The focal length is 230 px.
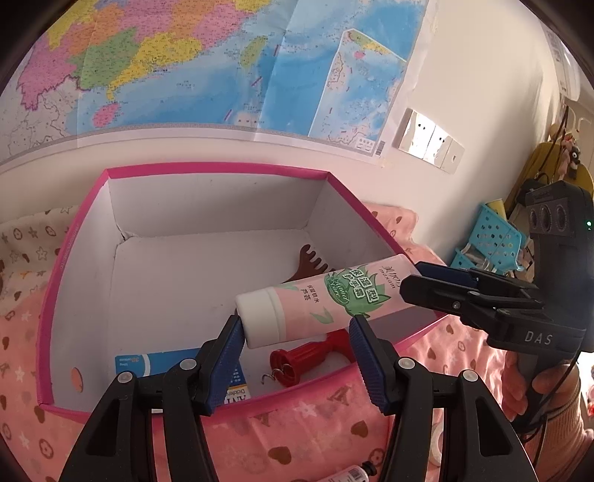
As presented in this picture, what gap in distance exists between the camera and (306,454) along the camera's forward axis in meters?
0.14

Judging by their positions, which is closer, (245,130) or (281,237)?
(245,130)

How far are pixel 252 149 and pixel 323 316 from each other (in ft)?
0.80

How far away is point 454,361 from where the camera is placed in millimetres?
247

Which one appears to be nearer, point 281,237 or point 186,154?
point 186,154

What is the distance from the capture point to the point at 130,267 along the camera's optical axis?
216mm

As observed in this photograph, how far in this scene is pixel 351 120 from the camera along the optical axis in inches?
11.46

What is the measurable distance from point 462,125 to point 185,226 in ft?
1.97

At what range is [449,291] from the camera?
107 mm

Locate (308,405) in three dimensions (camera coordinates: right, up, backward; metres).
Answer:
(0.010, -0.133, -0.178)

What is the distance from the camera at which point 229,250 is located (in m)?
0.29

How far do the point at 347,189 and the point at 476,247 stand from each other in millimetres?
749

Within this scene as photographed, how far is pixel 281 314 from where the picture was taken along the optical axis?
4.71 inches

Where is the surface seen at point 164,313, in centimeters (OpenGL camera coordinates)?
(-13.4, -5.4, -19.8)

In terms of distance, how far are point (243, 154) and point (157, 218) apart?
0.456 feet

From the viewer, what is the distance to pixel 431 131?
0.35 m

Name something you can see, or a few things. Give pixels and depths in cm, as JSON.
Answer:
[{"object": "pink box", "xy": [223, 169], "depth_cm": 24.1}, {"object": "blue basket", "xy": [486, 237], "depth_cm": 63.3}, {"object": "blue carton", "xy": [149, 365], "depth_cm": 13.5}, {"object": "pink tube", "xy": [327, 300], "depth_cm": 13.2}]

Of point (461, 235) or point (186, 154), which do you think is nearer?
point (186, 154)
